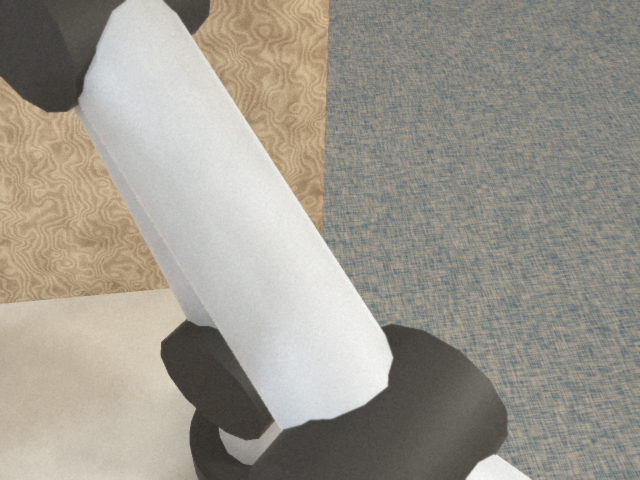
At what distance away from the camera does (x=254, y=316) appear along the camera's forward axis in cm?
31.5

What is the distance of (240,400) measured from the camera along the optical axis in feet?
1.392

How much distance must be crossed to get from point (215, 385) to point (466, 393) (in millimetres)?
167

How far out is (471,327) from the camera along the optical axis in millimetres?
1646

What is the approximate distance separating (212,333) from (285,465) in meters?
0.141

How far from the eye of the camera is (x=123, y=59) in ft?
1.071

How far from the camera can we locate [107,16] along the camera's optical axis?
1.075 ft

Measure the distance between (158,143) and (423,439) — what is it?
163 mm

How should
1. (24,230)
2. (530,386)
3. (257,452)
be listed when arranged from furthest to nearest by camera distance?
1. (530,386)
2. (24,230)
3. (257,452)

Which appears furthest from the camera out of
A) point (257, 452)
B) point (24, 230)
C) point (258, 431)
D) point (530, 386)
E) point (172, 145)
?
point (530, 386)

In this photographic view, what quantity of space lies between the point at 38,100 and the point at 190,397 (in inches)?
7.97

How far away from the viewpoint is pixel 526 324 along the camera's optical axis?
1.654m

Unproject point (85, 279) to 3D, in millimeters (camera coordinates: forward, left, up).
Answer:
(648, 198, -33)

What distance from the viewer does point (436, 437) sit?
305 mm

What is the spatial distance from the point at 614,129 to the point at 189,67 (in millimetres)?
2013

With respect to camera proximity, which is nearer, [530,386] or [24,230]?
[24,230]

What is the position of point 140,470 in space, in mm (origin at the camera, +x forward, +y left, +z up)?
(553, 130, -166)

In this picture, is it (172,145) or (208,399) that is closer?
(172,145)

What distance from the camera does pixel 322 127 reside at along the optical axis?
1.856ft

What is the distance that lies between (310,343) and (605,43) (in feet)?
7.900

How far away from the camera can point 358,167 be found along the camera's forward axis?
1.999 m

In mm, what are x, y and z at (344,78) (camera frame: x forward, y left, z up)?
(2275, -73, 480)
